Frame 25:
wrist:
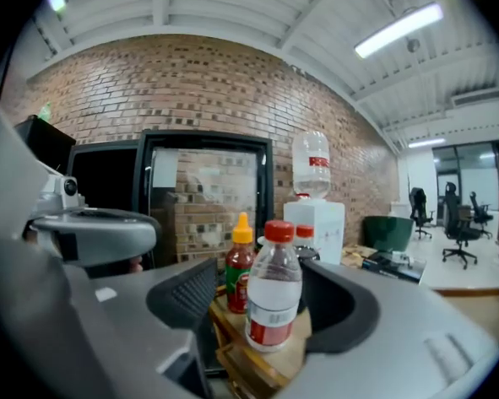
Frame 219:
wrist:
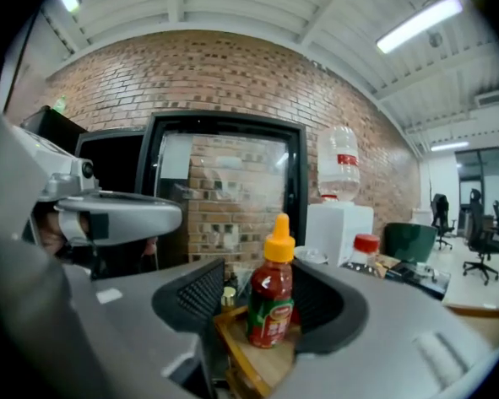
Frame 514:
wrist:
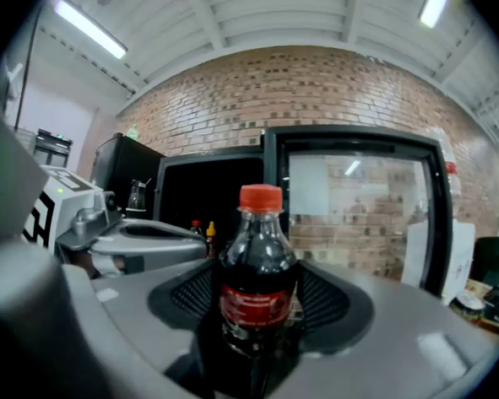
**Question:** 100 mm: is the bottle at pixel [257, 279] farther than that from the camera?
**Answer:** No

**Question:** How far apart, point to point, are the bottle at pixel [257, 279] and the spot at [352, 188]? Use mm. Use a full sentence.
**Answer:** The straight-line distance between the bottle at pixel [257, 279] and the spot at [352, 188] is 215 mm.

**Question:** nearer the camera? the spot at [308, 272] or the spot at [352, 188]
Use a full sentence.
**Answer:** When the spot at [308, 272] and the spot at [352, 188] are compared by distance to the camera, the closer is the spot at [308, 272].

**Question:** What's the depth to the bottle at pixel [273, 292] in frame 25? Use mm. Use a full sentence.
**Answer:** By my estimate, the bottle at pixel [273, 292] in frame 25 is 100 mm from the camera.

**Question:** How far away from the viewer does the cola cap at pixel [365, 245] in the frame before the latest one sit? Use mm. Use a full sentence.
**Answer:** The camera's distance to the cola cap at pixel [365, 245] in the frame before the latest one comes out to 98 mm.

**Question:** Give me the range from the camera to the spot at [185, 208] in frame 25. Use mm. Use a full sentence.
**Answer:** The depth of the spot at [185, 208] in frame 25 is 325 mm.

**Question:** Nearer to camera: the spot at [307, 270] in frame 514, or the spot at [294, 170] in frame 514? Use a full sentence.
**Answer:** Between the spot at [307, 270] in frame 514 and the spot at [294, 170] in frame 514, the one closer to the camera is the spot at [307, 270] in frame 514.

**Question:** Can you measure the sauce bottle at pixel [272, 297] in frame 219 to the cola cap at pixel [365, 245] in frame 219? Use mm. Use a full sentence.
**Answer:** The segment joining the sauce bottle at pixel [272, 297] in frame 219 and the cola cap at pixel [365, 245] in frame 219 has a length of 108 mm.

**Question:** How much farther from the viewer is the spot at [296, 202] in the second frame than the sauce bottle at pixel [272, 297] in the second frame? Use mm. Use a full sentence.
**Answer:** From the viewpoint, the spot at [296, 202] in the second frame is farther than the sauce bottle at pixel [272, 297] in the second frame by approximately 166 mm.

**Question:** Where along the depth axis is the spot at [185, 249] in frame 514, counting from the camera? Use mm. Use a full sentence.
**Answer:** The range from the camera to the spot at [185, 249] in frame 514 is 99 mm.

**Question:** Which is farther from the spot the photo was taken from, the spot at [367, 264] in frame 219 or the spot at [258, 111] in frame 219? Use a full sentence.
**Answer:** Between the spot at [367, 264] in frame 219 and the spot at [258, 111] in frame 219, the object deeper in the scene is the spot at [258, 111] in frame 219.

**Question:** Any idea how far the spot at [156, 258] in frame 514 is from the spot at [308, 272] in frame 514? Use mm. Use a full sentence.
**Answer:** Measured point to point, the spot at [156, 258] in frame 514 and the spot at [308, 272] in frame 514 are 110 mm apart.

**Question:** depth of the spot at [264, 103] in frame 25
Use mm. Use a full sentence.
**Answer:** Along the camera's viewing axis, the spot at [264, 103] in frame 25 is 883 mm out.

